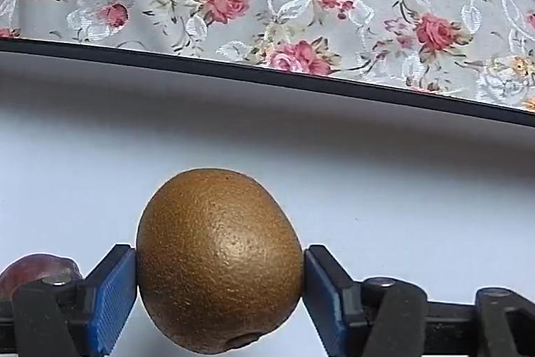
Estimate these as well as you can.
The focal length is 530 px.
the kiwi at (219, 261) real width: 42mm
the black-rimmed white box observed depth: 235mm
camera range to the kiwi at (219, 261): 122mm
